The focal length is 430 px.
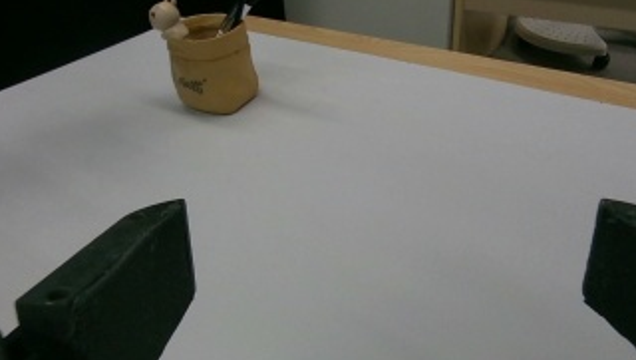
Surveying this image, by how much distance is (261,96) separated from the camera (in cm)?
46.2

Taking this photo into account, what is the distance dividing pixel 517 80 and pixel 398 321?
0.350m

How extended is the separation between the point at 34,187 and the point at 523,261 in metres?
0.383

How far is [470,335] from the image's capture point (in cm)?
22.1

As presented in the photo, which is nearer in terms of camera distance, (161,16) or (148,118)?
(161,16)

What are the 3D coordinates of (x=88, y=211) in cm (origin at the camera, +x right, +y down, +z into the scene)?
(-17.4, 2.4, 34.2)

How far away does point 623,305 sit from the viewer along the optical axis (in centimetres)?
7.9

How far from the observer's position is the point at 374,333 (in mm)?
230

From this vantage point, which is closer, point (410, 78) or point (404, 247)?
point (404, 247)

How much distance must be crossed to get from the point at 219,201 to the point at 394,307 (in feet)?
0.523

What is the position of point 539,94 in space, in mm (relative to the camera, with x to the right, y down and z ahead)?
(216, -83, 405)

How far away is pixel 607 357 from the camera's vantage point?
20.2 centimetres

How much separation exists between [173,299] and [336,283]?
18.3 centimetres

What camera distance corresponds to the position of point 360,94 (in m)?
0.444

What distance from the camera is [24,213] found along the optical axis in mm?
349

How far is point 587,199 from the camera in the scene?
0.287 m

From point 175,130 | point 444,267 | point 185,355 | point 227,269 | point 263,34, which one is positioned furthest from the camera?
point 263,34
